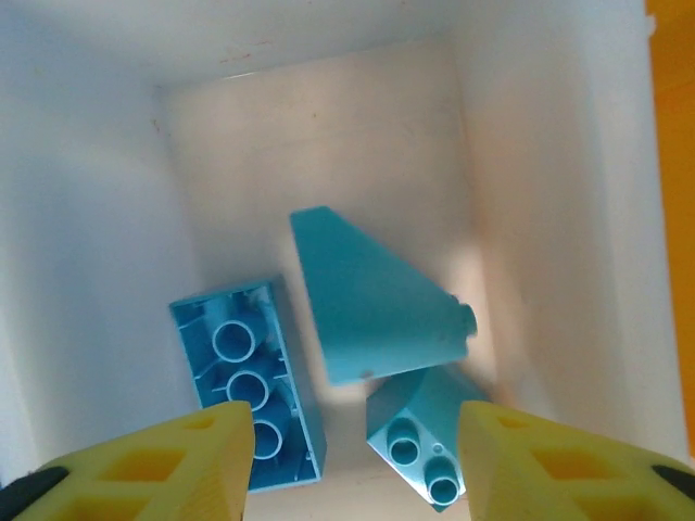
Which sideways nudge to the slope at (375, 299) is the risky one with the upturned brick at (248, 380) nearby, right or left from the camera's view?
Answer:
left
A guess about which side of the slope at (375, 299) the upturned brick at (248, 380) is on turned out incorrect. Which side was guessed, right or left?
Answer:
right
